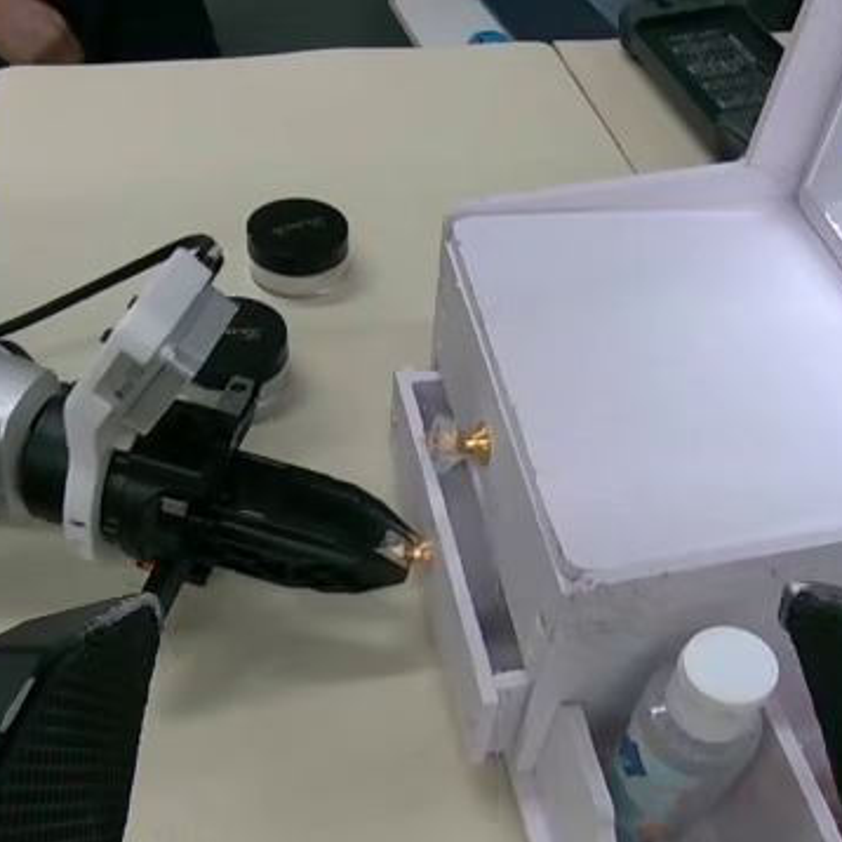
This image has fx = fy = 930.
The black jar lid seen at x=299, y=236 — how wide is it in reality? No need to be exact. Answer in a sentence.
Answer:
The real width of the black jar lid seen at x=299, y=236 is roughly 49 mm.
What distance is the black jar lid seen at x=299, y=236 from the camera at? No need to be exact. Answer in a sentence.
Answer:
The range from the camera to the black jar lid seen at x=299, y=236 is 461 mm.
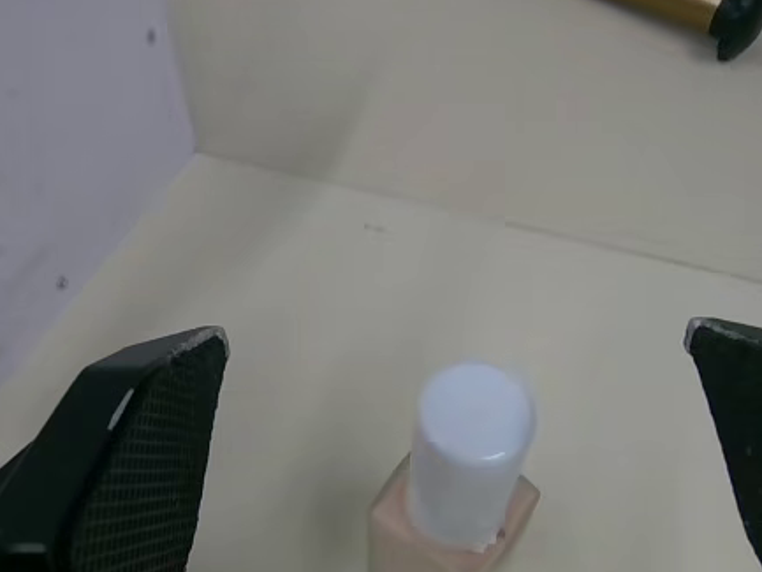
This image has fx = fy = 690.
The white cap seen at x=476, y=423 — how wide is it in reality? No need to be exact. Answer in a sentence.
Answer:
The real width of the white cap seen at x=476, y=423 is roughly 22 mm.
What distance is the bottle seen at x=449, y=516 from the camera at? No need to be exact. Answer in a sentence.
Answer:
The range from the camera to the bottle seen at x=449, y=516 is 149 mm.
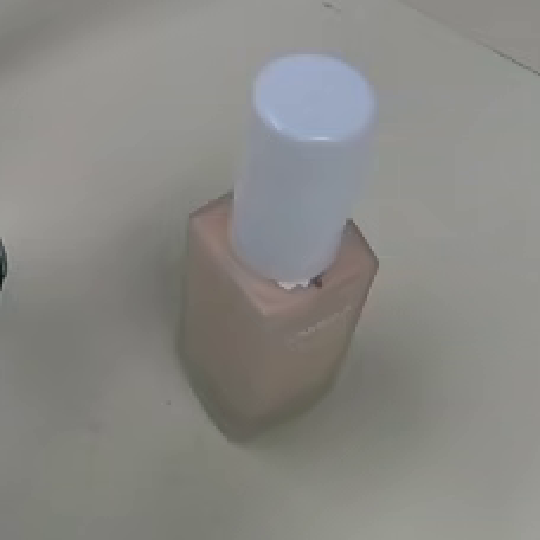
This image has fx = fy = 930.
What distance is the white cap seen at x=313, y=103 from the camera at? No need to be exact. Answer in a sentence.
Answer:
The range from the camera to the white cap seen at x=313, y=103 is 169 mm.
